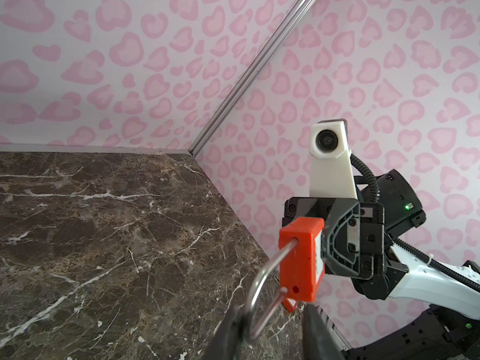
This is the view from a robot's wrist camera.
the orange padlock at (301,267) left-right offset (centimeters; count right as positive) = +1.9
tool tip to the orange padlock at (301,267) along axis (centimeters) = 3.9
